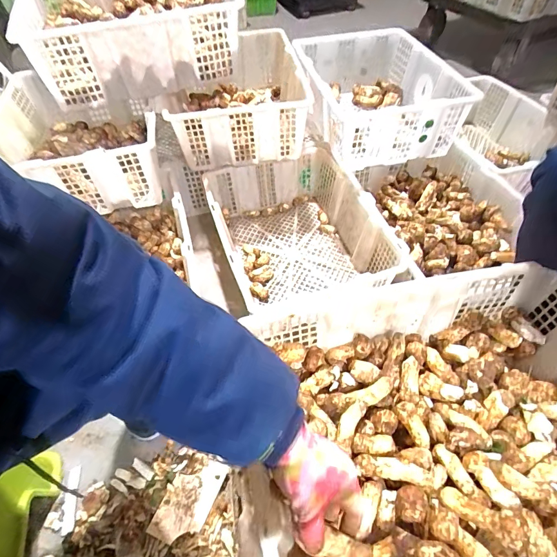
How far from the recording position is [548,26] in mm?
1500

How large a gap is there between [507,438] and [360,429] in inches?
7.34

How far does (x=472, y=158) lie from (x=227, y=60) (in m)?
0.69

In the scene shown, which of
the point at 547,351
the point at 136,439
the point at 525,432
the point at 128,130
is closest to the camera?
the point at 525,432

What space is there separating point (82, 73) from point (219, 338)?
0.77 m

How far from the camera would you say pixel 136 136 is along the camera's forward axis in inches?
39.84

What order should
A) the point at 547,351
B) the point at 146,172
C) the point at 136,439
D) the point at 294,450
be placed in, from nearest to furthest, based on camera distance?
the point at 294,450 < the point at 547,351 < the point at 136,439 < the point at 146,172

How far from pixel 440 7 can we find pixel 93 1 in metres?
1.57

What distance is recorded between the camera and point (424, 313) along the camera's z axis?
1.817 feet

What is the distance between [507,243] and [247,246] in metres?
0.63

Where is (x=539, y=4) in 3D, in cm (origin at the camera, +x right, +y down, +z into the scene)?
(92.8, -97.2, 128.3)

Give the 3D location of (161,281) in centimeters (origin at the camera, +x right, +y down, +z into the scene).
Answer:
(-9.8, 0.2, 30.2)

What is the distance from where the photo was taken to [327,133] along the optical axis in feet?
3.39

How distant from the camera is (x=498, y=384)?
519mm

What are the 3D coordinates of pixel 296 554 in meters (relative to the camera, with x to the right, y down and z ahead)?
(0.020, 0.307, 0.401)

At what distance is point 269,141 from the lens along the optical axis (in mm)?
931

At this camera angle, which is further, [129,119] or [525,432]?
[129,119]

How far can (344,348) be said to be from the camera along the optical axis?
541 millimetres

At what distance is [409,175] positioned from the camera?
3.256 feet

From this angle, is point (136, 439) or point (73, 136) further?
point (73, 136)

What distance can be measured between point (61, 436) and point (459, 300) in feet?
1.79

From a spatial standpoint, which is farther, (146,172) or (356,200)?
(356,200)

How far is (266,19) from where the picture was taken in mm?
2075
